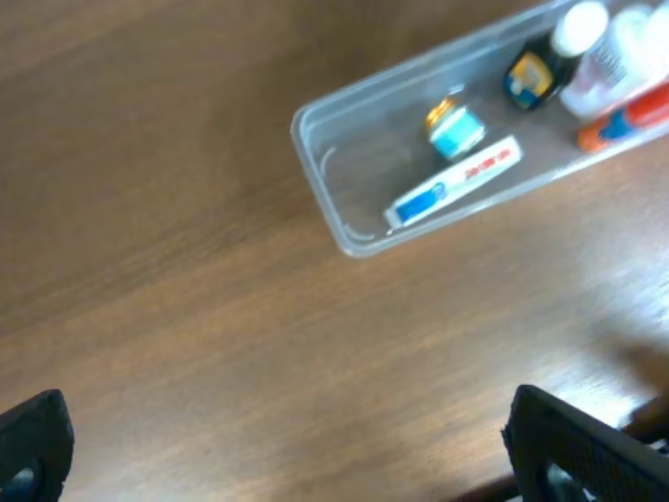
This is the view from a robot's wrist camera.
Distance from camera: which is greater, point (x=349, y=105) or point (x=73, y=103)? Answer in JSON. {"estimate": "point (x=73, y=103)"}
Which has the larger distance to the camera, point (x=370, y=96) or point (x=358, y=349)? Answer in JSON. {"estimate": "point (x=358, y=349)"}
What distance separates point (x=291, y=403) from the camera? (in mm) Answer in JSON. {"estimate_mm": 449}
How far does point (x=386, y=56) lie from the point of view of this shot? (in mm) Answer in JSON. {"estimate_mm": 474}
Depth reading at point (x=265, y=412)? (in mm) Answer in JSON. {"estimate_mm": 448}
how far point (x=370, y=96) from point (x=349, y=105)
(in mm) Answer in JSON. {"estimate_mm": 20}
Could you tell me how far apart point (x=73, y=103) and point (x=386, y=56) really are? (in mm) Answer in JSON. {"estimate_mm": 339}
